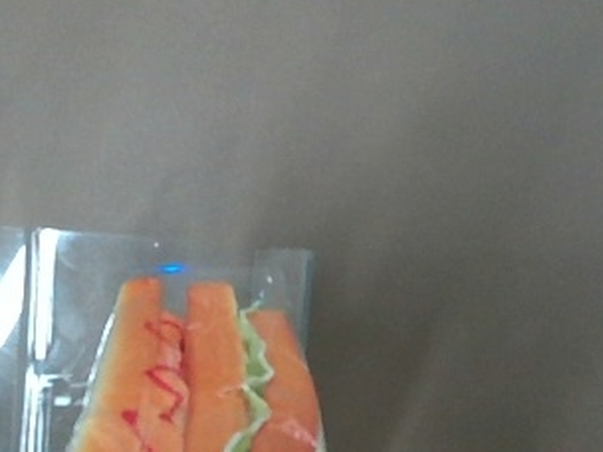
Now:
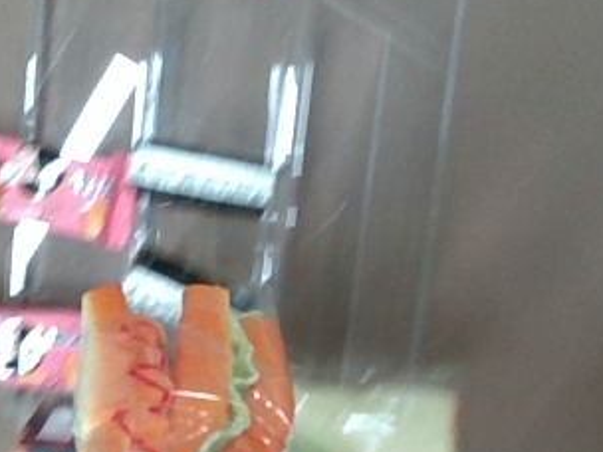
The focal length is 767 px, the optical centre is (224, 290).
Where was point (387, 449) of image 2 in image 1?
out of view
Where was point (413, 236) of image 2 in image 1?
out of view
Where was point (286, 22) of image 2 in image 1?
[104, 248]
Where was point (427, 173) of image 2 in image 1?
hidden
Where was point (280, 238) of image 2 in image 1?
out of view
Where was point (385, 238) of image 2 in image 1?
out of view
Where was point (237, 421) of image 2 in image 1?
moved
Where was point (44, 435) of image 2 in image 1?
out of view
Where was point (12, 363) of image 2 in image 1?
out of view
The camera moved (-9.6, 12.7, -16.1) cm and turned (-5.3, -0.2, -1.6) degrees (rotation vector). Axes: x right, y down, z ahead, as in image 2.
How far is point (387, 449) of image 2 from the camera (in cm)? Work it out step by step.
Match in image 1: out of view, so can't triangulate
Estimated depth ≈ 32.5 cm
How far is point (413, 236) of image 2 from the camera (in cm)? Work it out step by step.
Match in image 1: out of view, so can't triangulate
Estimated depth ≈ 53.7 cm
